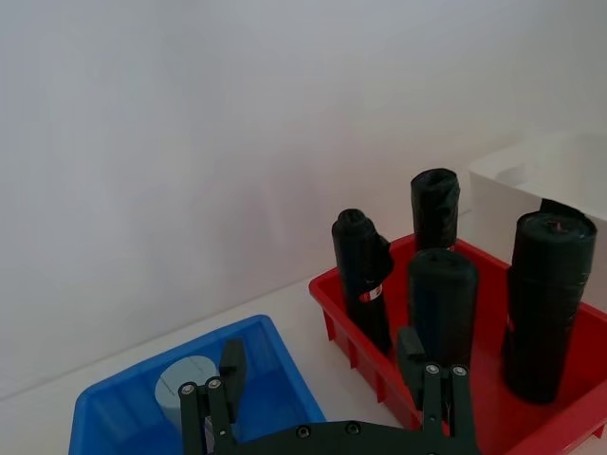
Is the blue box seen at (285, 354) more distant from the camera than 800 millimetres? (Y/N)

N

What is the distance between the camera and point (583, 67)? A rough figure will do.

About 594 millimetres from the camera.

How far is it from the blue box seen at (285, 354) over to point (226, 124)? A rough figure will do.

Roughly 243 millimetres in a straight line.

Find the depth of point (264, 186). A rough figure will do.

It's roughly 445 millimetres from the lens.

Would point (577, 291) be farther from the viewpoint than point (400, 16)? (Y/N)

N

